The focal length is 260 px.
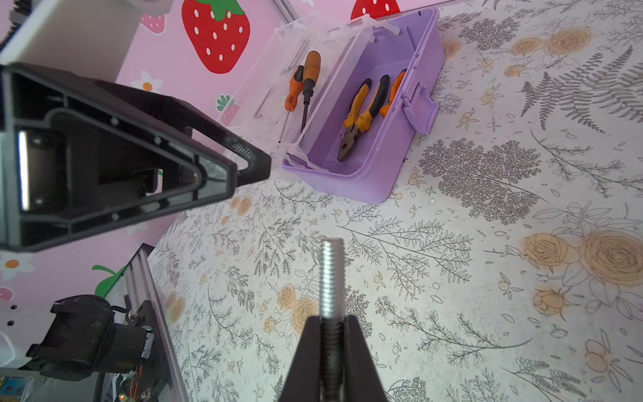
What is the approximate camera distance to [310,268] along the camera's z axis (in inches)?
13.89

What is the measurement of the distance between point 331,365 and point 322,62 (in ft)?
1.44

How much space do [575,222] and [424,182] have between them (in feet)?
0.45

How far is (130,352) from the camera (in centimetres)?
44.2

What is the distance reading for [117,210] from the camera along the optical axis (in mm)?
111

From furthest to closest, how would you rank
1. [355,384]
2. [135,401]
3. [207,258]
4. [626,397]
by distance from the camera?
[207,258] > [135,401] > [626,397] > [355,384]

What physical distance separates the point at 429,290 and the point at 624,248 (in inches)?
5.75

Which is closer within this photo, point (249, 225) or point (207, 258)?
point (249, 225)

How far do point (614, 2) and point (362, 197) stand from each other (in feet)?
1.14

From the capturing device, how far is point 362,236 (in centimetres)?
32.6

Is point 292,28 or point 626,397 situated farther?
point 292,28

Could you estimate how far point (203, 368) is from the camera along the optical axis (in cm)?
38.6

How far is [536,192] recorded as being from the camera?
23.3cm

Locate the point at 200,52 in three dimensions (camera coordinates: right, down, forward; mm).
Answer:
(-309, -358, 663)

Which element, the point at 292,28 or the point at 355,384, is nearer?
the point at 355,384

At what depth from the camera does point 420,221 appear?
28.9cm

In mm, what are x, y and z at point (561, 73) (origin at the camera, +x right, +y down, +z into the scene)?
(263, -131, 265)

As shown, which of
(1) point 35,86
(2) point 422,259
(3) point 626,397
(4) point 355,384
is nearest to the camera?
(4) point 355,384

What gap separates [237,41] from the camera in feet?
2.32

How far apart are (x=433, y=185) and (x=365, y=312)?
153mm

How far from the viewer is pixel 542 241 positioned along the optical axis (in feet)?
0.71

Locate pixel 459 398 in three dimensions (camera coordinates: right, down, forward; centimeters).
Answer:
(10.8, 14.3, 20.7)

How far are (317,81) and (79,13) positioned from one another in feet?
1.10
